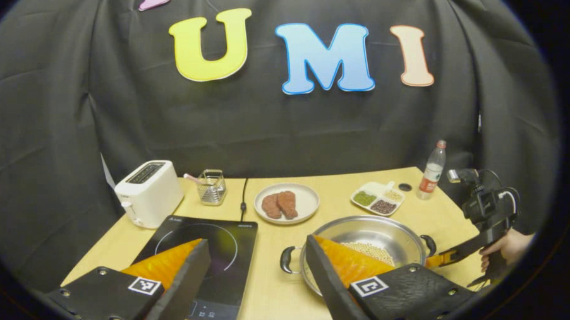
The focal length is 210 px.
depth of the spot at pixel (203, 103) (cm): 73.9
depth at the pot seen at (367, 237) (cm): 45.3
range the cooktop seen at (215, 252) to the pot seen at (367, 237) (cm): 37.4
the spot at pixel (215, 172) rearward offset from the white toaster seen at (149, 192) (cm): 29.3
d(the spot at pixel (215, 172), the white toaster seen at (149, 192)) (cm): 32.2
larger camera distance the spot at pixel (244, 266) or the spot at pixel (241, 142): spot at pixel (241, 142)
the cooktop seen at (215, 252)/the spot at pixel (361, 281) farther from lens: cooktop seen at (215, 252)
